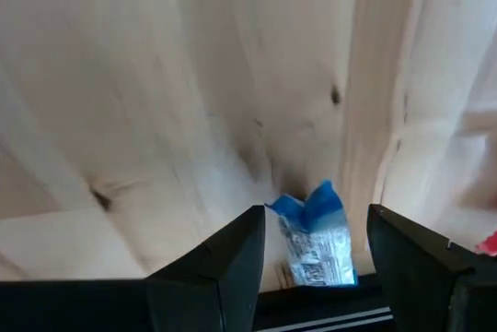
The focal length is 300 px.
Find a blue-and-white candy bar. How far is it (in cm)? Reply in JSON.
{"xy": [312, 237], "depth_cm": 11.6}
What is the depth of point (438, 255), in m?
0.067
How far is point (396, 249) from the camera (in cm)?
8.2
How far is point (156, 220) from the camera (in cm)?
11.7
